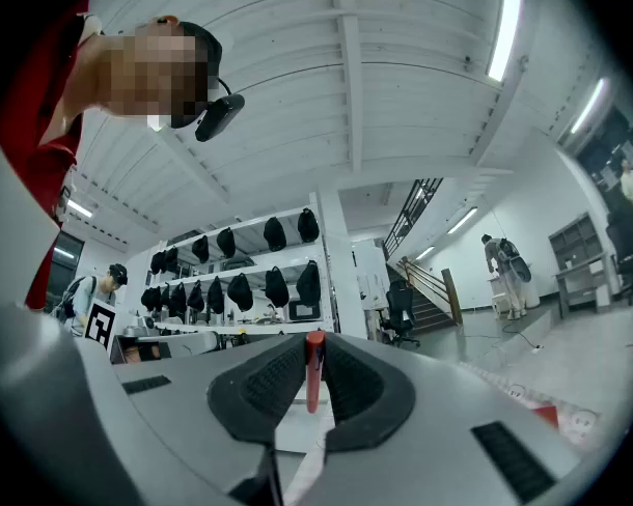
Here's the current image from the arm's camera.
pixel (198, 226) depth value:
2.60 metres.
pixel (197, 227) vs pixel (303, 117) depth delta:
1.26 metres.
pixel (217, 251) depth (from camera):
1.59 metres.
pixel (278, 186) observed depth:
2.17 metres.
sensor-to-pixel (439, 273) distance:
4.13 metres.
